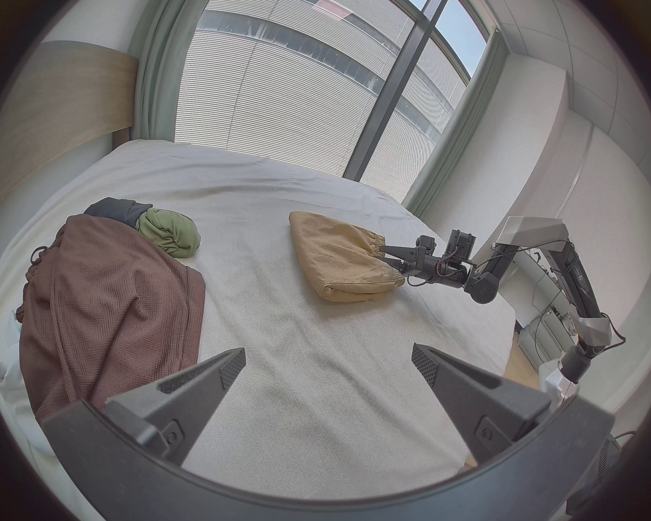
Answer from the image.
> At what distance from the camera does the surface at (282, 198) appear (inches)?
22.2
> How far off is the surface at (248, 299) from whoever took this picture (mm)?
256
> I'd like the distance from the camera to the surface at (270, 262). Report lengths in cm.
33.3
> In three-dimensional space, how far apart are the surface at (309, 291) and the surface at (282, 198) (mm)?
376
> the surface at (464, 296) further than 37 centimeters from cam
Yes.
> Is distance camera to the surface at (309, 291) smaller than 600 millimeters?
Yes.
